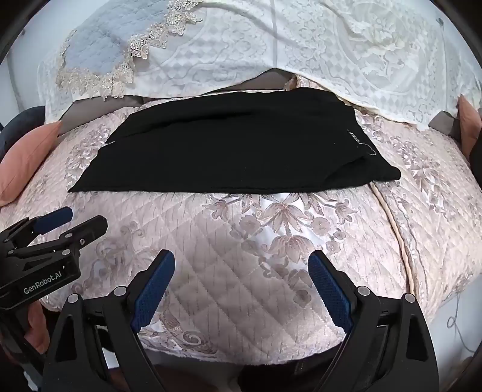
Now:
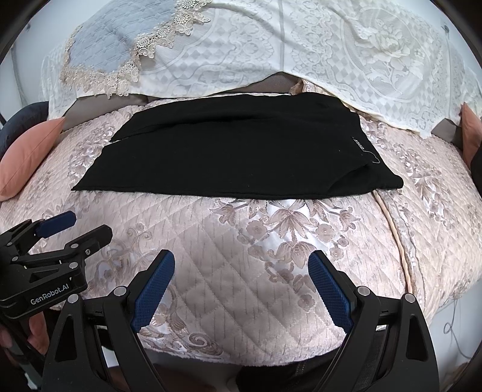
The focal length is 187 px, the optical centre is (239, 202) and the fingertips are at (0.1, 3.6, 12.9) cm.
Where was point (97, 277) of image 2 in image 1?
[93, 276]
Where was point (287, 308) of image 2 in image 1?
[283, 304]
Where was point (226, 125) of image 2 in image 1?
[219, 123]
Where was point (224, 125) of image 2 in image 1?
[218, 122]
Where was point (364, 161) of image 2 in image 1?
[360, 153]
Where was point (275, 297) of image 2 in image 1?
[270, 293]
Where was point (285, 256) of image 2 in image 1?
[279, 250]
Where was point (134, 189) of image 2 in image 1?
[129, 188]
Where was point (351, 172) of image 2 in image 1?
[346, 164]
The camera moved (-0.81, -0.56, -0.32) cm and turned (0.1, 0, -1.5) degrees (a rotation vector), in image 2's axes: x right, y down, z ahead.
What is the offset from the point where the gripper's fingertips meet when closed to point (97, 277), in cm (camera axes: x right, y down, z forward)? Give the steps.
Match in image 1: (93, 276)
Lens distortion: too large to triangulate
Depth ≈ 16.5 cm
Right of the camera ≈ -17.4 cm
Down from the camera ≈ 9.2 cm
From the fingertips = (right, down, depth) - fingertips = (-17.4, 9.2, 16.5) - (0.1, 3.6, 12.9) = (-17.5, 5.6, 3.6) cm
Between the fingers? no
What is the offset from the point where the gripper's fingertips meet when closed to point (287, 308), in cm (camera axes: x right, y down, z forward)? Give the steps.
Match in image 1: (283, 304)
Lens distortion: too large to triangulate
Depth ≈ 14.9 cm
Right of the camera ≈ 4.5 cm
Down from the camera ≈ 9.9 cm
From the fingertips = (right, down, depth) - fingertips = (4.5, 9.9, 14.9) - (0.1, 3.6, 12.9) = (4.4, 6.3, 2.0) cm
Between the fingers? no
